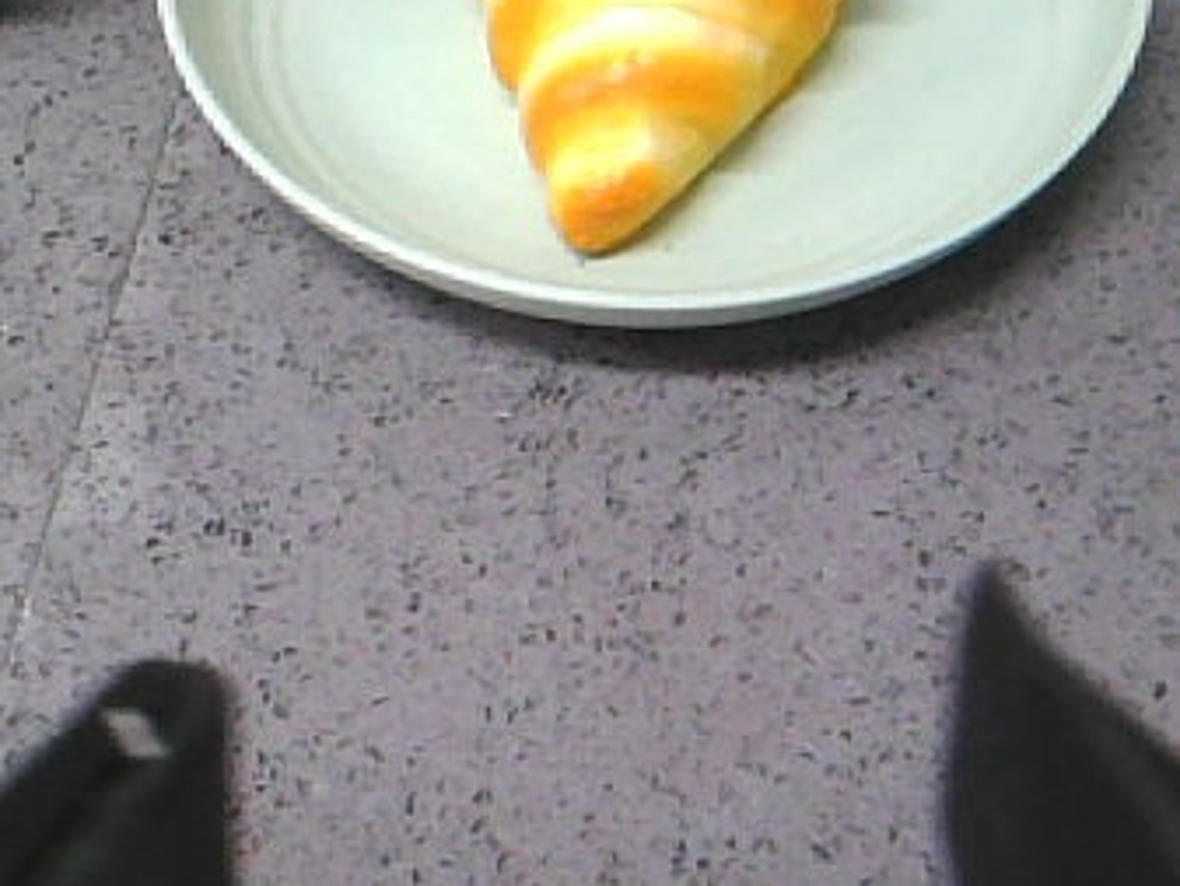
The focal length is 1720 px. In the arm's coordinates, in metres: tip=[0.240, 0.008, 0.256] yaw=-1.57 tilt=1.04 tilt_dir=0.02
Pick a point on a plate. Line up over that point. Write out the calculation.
Plate: at (320, 8)
Spot straight below the gripper: below the picture
Gap right in the picture ≈ -0.058 m
Gap up in the picture ≈ 0.229 m
Picture right, in the arm's axes = (cos(yaw), sin(yaw)) = (cos(-1.57), sin(-1.57)) = (0.001, -1.000)
Picture up, in the arm's axes = (-sin(yaw), cos(yaw)) = (1.000, 0.001)
Move = gap right · picture right + gap up · picture up = -0.058 · (0.001, -1.000) + 0.229 · (1.000, 0.001) = (0.229, 0.058) m
Target = tip + move = (0.240, 0.008) + (0.229, 0.058) = (0.469, 0.066) m
Length of the move = √(0.229² + 0.058²) = 0.236 m
Lined up already (within 0.02 m)? 0.236 ≥ 0.02, so no
